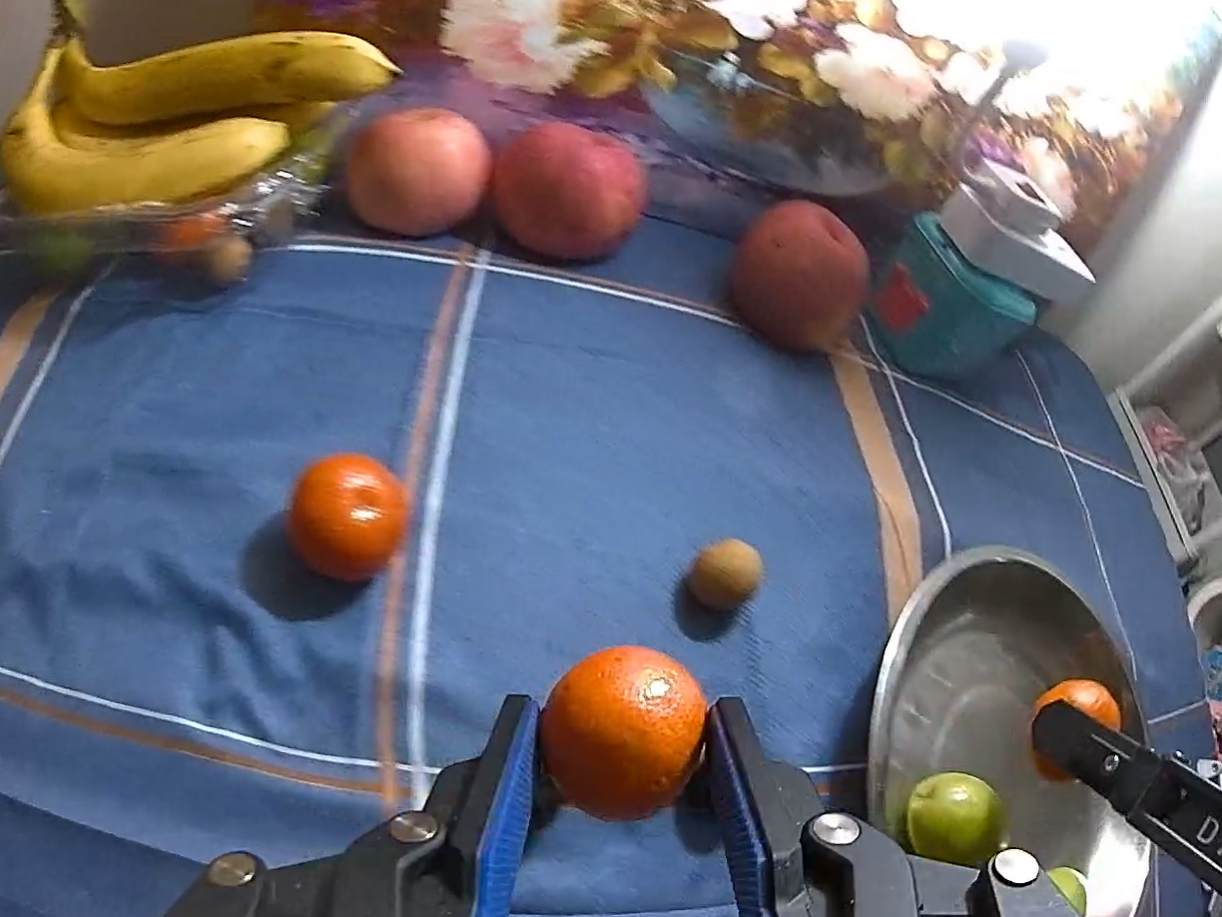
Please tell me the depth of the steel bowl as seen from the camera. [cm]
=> 25.4
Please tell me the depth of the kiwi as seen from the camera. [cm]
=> 20.8
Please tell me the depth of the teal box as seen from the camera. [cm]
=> 29.5
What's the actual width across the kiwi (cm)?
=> 2.4
